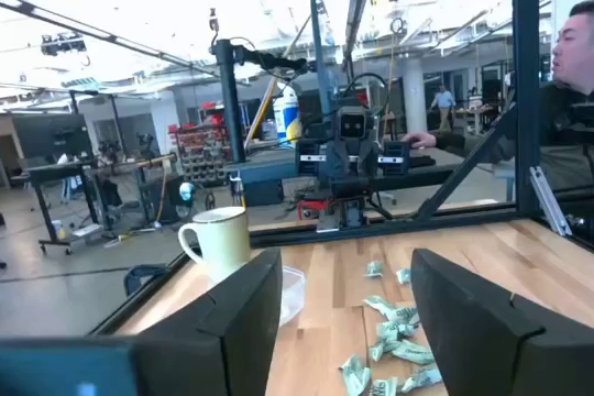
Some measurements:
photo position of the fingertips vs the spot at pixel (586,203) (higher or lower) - lower
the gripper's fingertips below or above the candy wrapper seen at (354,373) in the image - above
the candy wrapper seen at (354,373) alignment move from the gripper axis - right: 2.3 cm / down: 18.7 cm
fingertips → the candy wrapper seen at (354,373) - 23.4 cm
